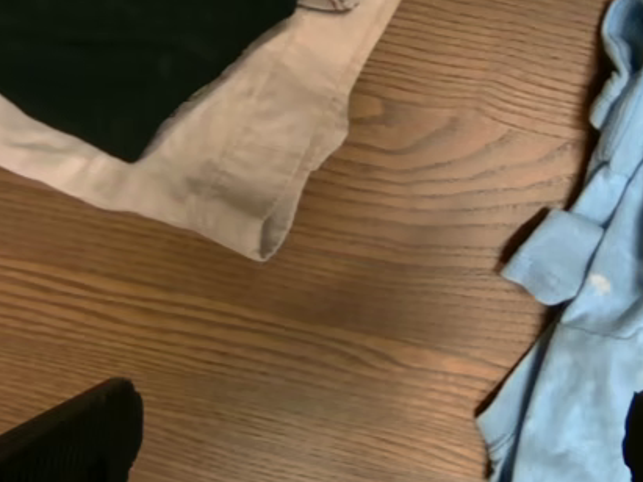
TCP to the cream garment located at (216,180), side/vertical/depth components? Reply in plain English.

In the end effector's own frame, reaching the cream garment located at (216,180) takes a move of 2.6 in to the left, 0.0 in up and 4.7 in forward.

